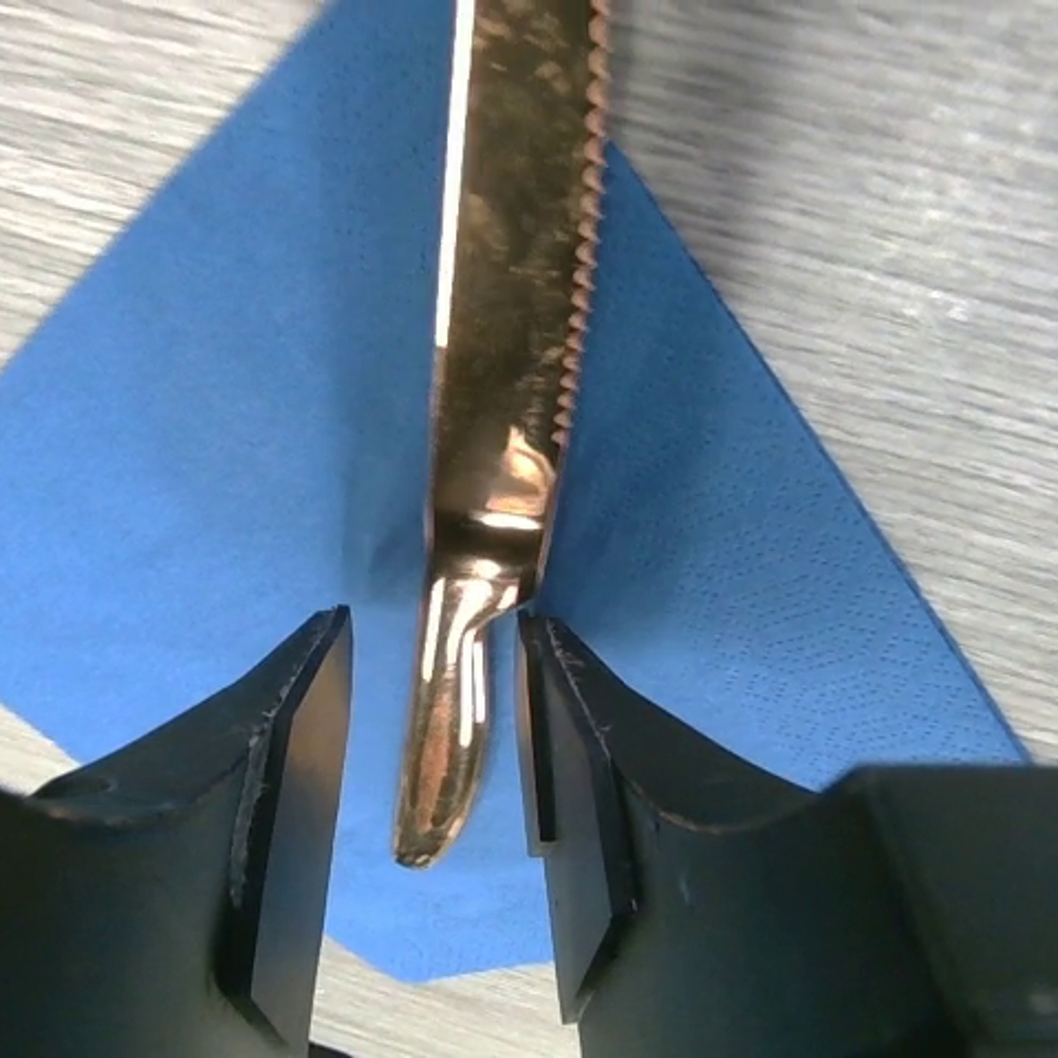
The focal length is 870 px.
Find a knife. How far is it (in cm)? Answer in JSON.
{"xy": [523, 177], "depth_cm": 9.8}
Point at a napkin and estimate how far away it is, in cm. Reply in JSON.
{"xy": [190, 472], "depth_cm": 15.1}
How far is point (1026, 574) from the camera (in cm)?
12.4
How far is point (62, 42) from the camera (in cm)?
10.8
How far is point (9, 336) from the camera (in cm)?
14.1
